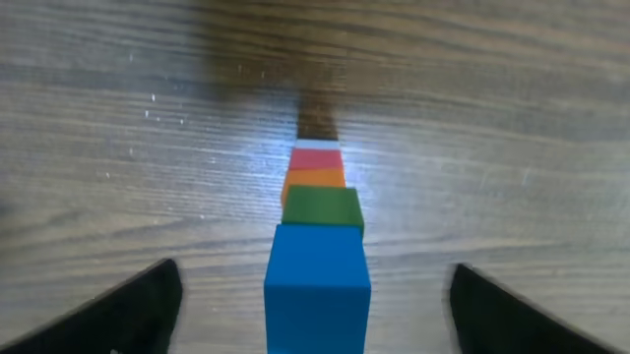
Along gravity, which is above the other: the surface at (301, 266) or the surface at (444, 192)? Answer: The surface at (301, 266).
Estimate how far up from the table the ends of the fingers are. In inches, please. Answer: 4.4 inches.
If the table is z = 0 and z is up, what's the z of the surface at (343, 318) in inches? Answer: 5.0 inches.
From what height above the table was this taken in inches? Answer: 7.5 inches.
